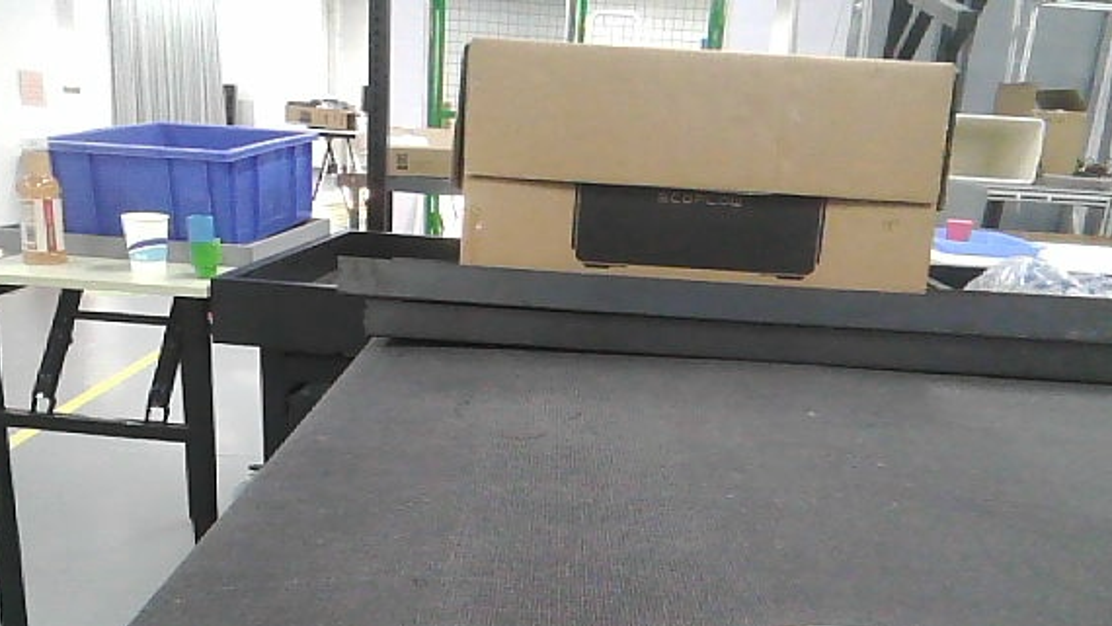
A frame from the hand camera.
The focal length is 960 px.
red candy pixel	Not in frame.
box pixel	(691,156)
